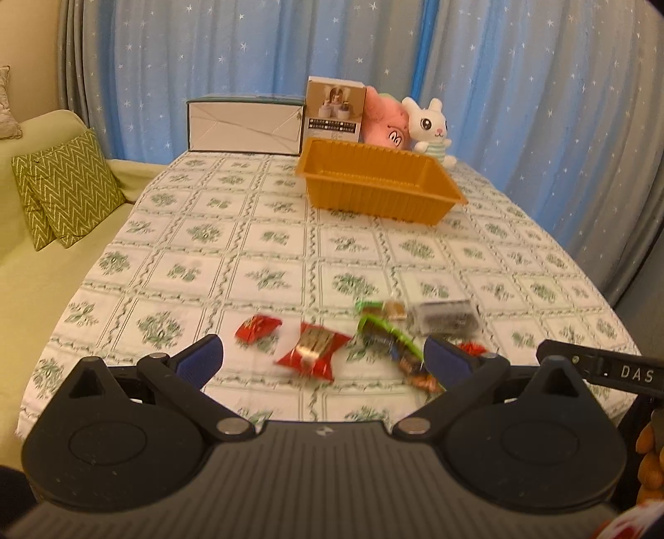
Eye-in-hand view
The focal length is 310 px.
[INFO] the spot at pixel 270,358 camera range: 0.27 m
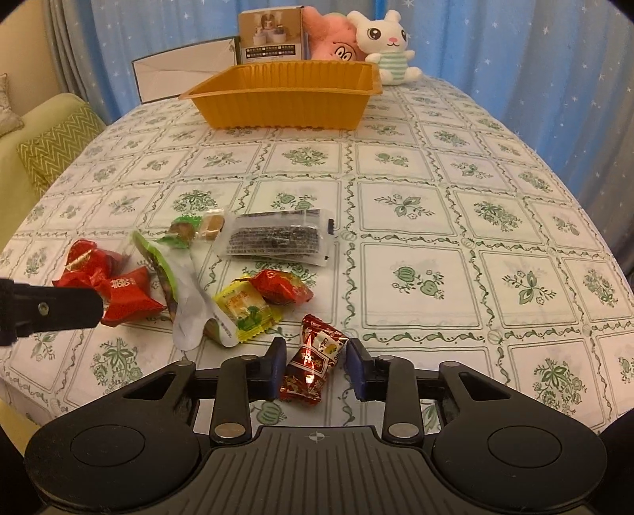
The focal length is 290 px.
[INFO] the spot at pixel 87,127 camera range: 0.88 m
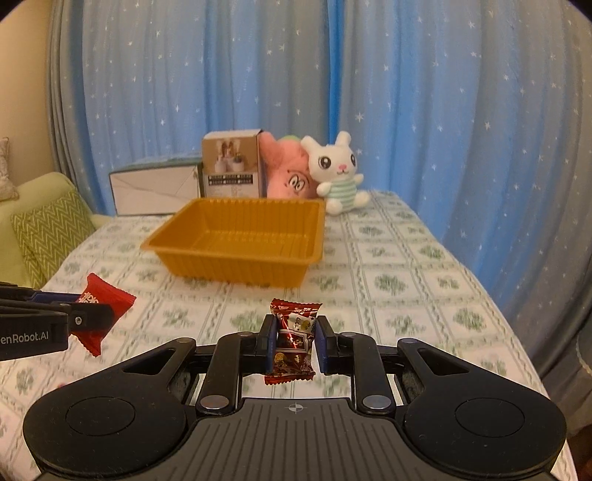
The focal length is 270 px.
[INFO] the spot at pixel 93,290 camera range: 0.17 m
